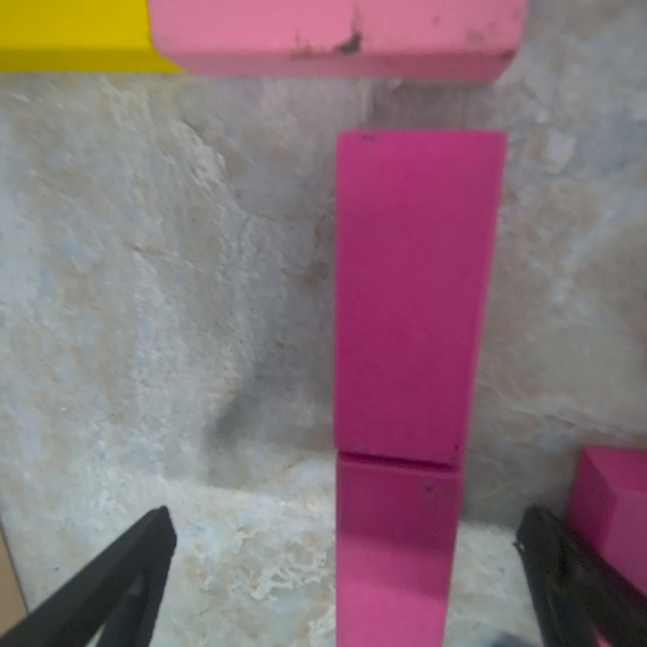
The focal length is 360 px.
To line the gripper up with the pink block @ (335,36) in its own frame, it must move 4.0 inches up.
